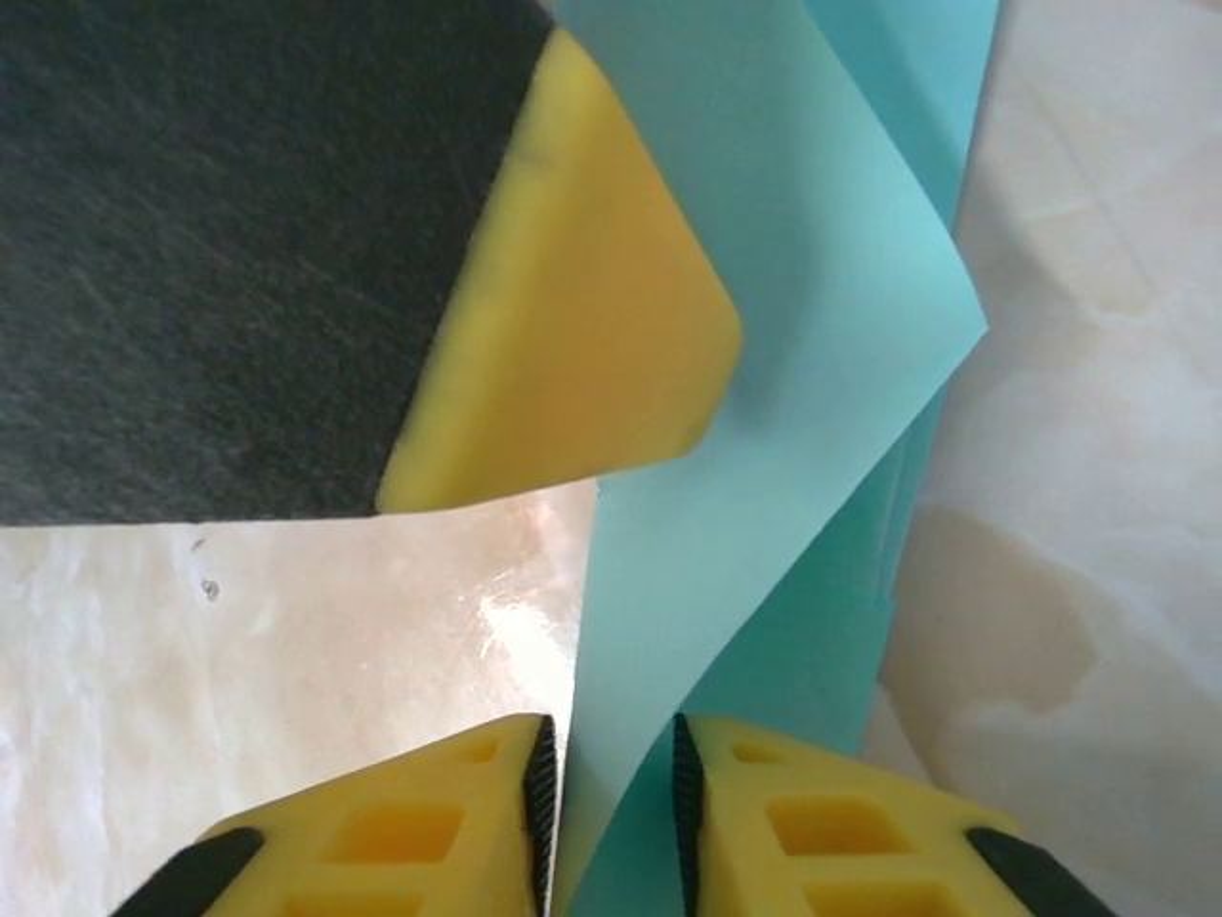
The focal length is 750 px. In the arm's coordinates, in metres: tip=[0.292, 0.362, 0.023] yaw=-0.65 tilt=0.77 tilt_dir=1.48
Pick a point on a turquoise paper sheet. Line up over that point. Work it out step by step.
Turquoise paper sheet: at (850, 182)
Where the gripper would land: (618, 749)
Offset right in the picture ≈ 0.032 m
Offset up in the picture ≈ 0.071 m
Picture right, in the arm's axes = (cos(yaw), sin(yaw)) = (cos(-0.65), sin(-0.65)) = (0.796, -0.605)
Picture up, in the arm's axes = (-sin(yaw), cos(yaw)) = (0.605, 0.796)
Move = offset right × picture right + offset up × picture up = 0.032 × (0.796, -0.605) + 0.071 × (0.605, 0.796) = (0.068, 0.037) m
Goal = tip + move = (0.292, 0.362) + (0.068, 0.037) = (0.360, 0.399) m
Distance to move = √(0.068² + 0.037²) = 0.077 m
Lined up already (within 0.02 m)? 0.077 ≥ 0.02, so no
